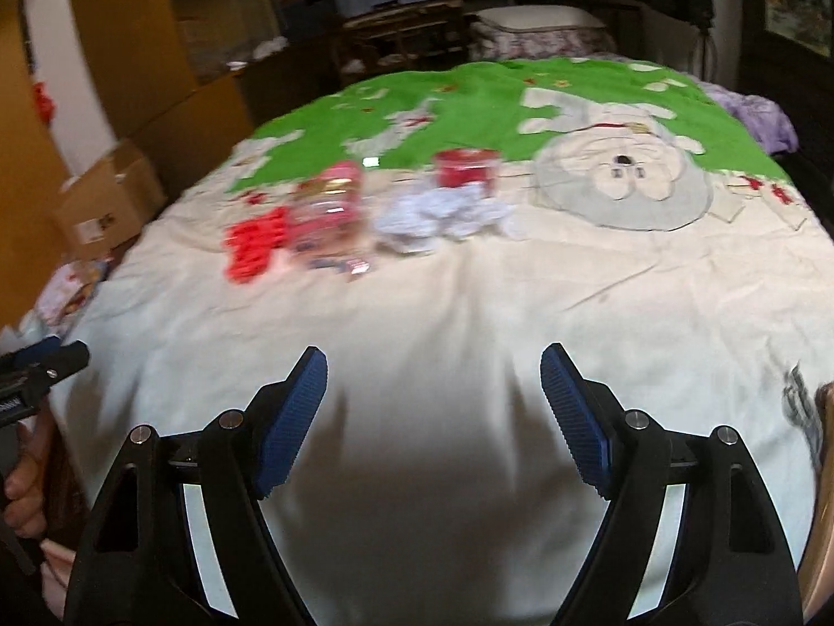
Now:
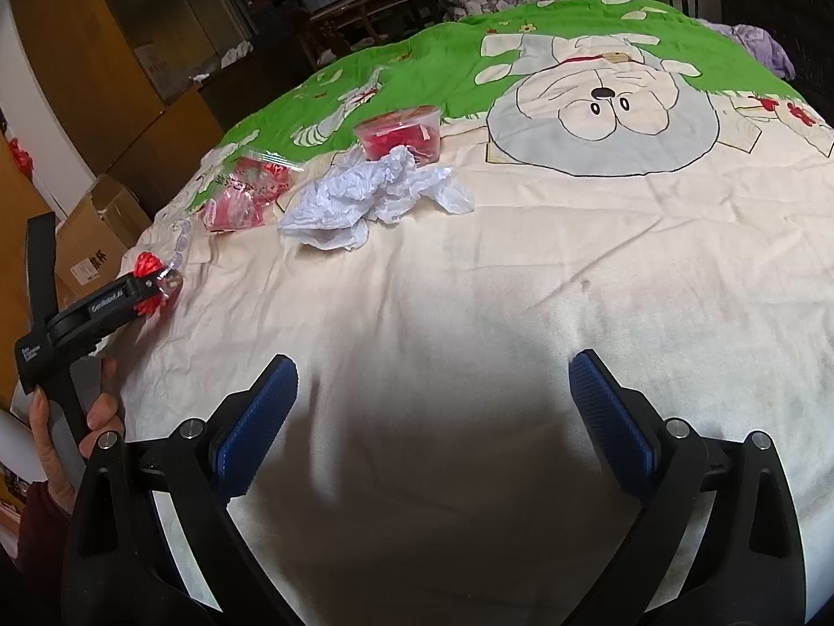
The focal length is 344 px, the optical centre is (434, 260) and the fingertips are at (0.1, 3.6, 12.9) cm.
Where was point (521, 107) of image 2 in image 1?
[559, 162]
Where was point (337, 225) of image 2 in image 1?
[420, 234]
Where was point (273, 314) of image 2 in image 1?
[354, 296]
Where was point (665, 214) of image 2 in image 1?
[661, 260]
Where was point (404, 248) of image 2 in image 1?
[473, 260]
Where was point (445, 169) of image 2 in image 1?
[508, 206]
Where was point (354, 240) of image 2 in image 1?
[429, 248]
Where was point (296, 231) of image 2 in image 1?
[386, 233]
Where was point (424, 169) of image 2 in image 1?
[488, 202]
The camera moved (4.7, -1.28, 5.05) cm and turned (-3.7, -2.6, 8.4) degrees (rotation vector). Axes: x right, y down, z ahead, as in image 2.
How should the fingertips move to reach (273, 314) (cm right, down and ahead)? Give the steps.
Match in image 1: (354, 296)
Lens distortion: too large to triangulate
Depth ≈ 16.9 cm
Right of the camera ≈ -8.7 cm
Down from the camera ≈ 2.9 cm
Offset = (right, down, depth) − fingertips = (-8.7, 2.9, 16.9) − (0.1, 3.6, 12.9) = (-8.8, -0.7, 4.0) cm
If I closed now, would that point be between the fingertips? no
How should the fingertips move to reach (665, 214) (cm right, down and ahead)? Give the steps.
Match in image 1: (661, 260)
Lens distortion: too large to triangulate
Depth ≈ 12.8 cm
Right of the camera ≈ 10.3 cm
Down from the camera ≈ -2.0 cm
Offset = (right, down, depth) − fingertips = (10.3, -2.0, 12.8) − (0.1, 3.6, 12.9) = (10.2, -5.6, -0.1) cm
If I closed now, would that point be between the fingertips? no
